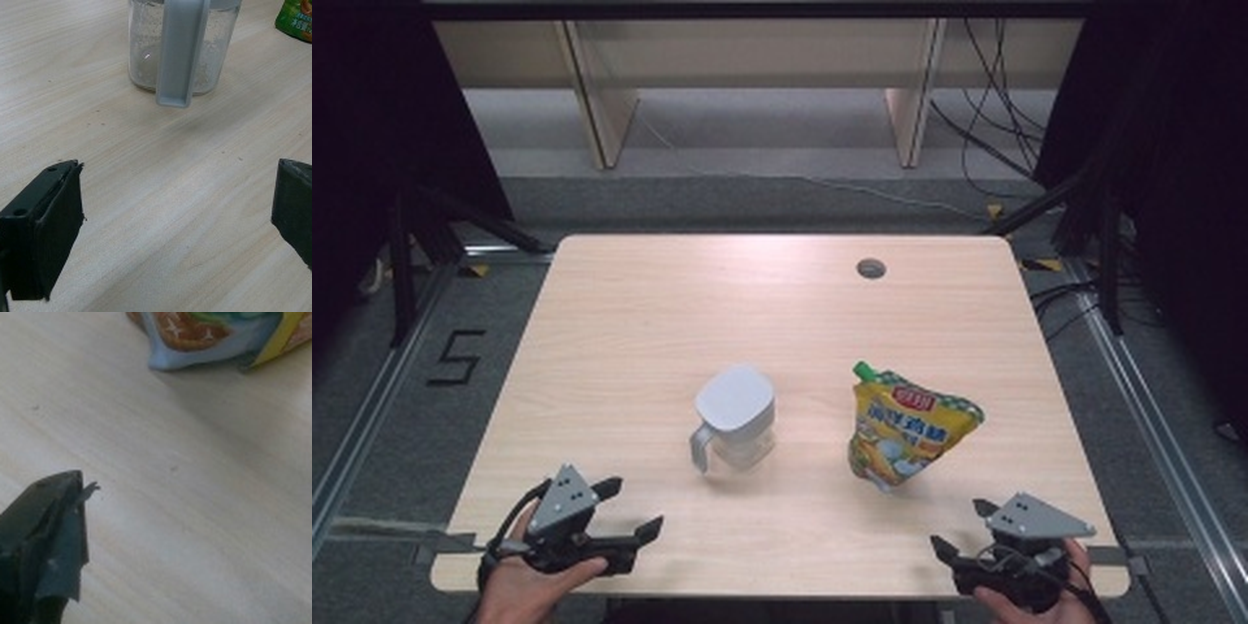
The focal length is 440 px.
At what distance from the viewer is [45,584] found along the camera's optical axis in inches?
3.01

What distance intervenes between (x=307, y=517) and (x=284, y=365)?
0.067 meters

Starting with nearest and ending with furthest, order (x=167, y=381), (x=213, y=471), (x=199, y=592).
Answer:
(x=199, y=592), (x=213, y=471), (x=167, y=381)

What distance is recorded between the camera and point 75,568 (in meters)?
0.092

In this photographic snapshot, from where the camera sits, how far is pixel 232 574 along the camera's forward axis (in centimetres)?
13.5

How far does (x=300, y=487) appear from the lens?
147 millimetres

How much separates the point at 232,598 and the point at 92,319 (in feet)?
0.443

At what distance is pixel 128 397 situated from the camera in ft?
0.568

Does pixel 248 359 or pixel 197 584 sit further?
pixel 248 359

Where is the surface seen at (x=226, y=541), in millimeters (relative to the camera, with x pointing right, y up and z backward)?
(23, -24, -140)

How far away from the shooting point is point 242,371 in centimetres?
17.6

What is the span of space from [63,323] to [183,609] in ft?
0.444

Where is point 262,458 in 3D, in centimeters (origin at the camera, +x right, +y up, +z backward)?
(3.8, 0.3, -15.4)

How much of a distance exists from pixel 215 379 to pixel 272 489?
5.3cm

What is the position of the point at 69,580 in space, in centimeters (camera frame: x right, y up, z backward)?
(-1.7, -2.2, -8.8)

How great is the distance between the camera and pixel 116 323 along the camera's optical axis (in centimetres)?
19.5

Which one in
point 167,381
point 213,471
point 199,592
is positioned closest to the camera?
point 199,592

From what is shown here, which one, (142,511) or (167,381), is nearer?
(142,511)

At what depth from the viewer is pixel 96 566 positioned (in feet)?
0.460

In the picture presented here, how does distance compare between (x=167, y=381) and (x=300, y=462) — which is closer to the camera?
(x=300, y=462)

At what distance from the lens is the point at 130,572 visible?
0.138 metres

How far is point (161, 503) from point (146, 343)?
76mm

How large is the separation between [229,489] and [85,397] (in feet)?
0.223
